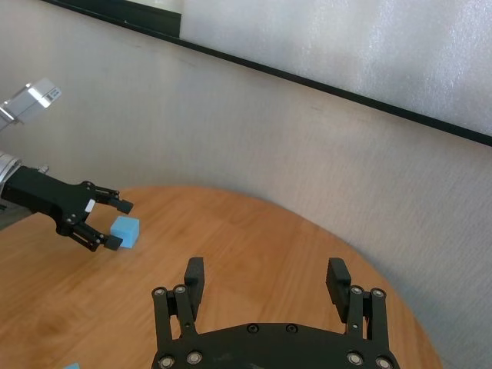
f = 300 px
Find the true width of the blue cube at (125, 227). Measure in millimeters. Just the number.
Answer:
38
